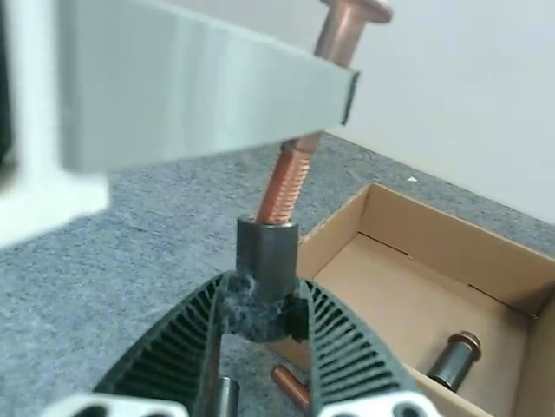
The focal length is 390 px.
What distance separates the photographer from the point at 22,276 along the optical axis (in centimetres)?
26.6

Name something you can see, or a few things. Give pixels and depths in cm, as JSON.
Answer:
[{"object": "sleeve", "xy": [267, 252], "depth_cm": 10.6}]

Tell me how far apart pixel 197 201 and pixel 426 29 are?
0.30m

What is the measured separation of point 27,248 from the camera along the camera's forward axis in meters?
0.29

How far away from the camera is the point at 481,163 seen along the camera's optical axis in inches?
17.08

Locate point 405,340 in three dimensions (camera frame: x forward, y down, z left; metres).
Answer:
(0.261, 0.088, -0.078)

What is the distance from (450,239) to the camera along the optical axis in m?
0.31

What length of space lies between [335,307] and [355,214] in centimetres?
23.1

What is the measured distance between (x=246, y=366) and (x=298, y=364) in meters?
0.03

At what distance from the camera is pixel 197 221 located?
1.119 feet

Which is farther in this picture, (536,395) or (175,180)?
(175,180)

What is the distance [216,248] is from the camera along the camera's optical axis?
31.4 centimetres

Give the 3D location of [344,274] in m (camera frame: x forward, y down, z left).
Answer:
(0.306, 0.052, -0.045)

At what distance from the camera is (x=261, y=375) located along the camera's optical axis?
22.9cm

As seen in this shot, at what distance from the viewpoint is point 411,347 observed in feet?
0.84

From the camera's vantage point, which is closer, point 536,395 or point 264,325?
point 264,325

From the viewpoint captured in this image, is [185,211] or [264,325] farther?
[185,211]

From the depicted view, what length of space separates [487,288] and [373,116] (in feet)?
0.86
